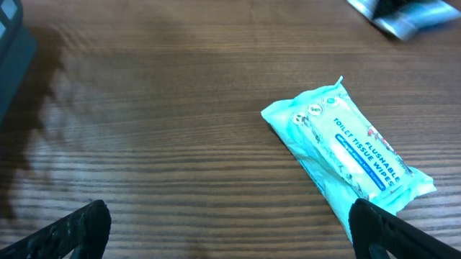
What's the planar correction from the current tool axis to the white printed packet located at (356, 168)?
Move the gripper 9.3cm right and 2.9cm down.
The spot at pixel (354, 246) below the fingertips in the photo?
Yes.
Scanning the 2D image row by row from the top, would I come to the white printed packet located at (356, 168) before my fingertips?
Yes.
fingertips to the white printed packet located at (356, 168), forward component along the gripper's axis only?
7.1cm more.
